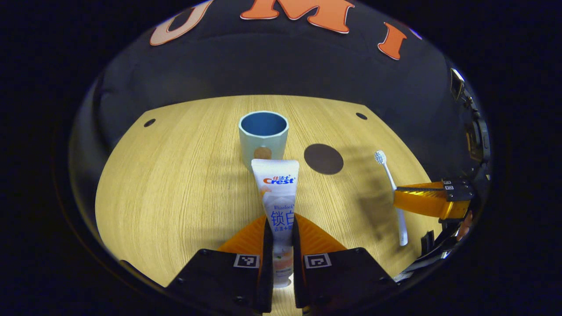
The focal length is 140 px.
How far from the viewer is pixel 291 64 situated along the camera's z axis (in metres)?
0.393

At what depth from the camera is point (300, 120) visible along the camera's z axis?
1.374 ft

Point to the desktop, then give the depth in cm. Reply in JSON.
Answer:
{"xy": [184, 184], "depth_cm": 23.8}

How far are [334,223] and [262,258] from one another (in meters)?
0.192

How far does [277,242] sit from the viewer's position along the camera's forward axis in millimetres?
107

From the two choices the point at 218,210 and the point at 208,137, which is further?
the point at 208,137

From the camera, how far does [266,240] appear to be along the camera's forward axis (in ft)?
0.302

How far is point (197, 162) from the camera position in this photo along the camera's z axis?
0.280 meters

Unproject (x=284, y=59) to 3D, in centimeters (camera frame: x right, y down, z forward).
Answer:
(1.4, -40.1, 37.1)

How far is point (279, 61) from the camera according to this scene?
0.376m

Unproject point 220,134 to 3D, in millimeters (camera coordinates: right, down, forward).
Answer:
(-161, -77, 344)

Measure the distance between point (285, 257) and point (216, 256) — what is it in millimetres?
75

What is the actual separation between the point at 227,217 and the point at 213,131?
26.3 cm

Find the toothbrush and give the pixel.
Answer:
(402, 229)

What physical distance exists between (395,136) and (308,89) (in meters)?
0.433

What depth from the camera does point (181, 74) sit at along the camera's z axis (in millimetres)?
331

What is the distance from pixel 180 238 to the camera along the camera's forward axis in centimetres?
16.3

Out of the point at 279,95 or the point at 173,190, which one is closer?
the point at 173,190

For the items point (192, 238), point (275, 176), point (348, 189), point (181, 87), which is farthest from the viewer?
point (181, 87)
